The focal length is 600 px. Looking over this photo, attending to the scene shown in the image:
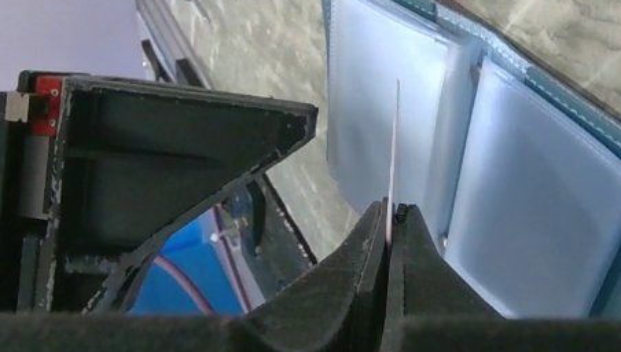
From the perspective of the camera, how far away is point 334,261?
104mm

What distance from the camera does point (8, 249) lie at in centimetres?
21.7

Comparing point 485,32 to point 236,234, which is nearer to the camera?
point 485,32

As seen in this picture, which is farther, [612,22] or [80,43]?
[80,43]

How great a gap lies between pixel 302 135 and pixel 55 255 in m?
0.091

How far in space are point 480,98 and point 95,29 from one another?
65.8 centimetres

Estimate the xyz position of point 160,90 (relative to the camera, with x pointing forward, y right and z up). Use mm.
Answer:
(219, -51, 30)

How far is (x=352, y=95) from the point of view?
232 millimetres

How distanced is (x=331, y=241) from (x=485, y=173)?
0.603 feet

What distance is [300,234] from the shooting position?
0.404 m

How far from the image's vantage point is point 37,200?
216mm

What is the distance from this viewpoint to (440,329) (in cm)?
3.3

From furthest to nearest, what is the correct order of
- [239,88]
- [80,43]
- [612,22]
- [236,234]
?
[80,43] → [236,234] → [239,88] → [612,22]

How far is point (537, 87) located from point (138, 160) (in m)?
0.141

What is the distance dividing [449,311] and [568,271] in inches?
3.50

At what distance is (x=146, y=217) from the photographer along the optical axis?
22.6cm

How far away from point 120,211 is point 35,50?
22.68 inches

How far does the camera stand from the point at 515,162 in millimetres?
162

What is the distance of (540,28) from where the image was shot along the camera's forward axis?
15.2cm

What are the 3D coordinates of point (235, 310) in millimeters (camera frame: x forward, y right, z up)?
(636, -72, -135)

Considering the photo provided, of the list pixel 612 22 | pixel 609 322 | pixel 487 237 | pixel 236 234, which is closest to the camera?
pixel 609 322

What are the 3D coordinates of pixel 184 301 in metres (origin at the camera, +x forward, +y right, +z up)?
(0.635, -0.121, -0.125)

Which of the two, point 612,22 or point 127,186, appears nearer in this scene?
point 612,22
